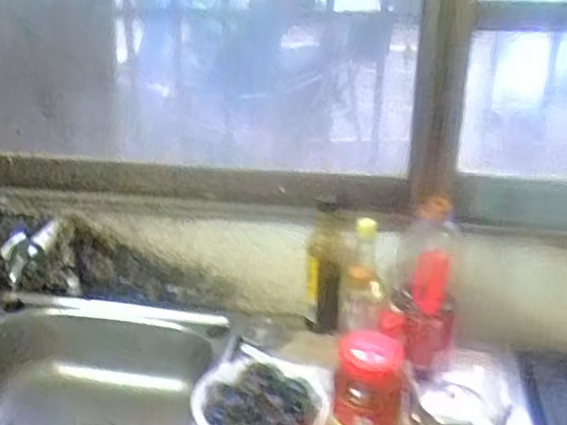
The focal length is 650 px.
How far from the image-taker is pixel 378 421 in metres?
0.881

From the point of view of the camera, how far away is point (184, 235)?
1.229 m

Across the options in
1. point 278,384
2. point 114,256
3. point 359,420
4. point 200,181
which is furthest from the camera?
point 114,256

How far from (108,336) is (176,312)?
0.480ft

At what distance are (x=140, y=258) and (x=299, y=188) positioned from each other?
36.2cm

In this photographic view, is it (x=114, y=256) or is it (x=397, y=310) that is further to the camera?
(x=114, y=256)

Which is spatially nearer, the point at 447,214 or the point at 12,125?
the point at 447,214

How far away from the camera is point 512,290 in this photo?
1150 millimetres

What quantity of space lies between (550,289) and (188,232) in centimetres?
66.1

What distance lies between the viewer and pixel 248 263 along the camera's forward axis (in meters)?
1.242

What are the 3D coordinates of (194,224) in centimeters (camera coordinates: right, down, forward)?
(-16.8, 2.3, 121.1)

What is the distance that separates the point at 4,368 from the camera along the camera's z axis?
47.88 inches

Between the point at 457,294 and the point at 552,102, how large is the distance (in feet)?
2.439

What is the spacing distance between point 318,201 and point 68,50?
53.2 centimetres

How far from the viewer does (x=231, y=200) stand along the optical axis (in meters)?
1.160

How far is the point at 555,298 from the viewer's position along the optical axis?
3.803 ft

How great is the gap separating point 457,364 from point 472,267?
0.182 metres

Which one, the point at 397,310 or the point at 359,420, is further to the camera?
the point at 397,310

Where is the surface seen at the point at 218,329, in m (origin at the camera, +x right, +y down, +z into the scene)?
(-0.122, 0.220, 1.208)

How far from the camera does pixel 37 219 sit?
1.232m

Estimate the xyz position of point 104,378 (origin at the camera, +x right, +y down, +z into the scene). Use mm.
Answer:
(-347, 324, 1244)

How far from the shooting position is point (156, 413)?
1.220m

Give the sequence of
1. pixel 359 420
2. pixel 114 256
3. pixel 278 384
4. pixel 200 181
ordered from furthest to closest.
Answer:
pixel 114 256 > pixel 200 181 > pixel 278 384 > pixel 359 420
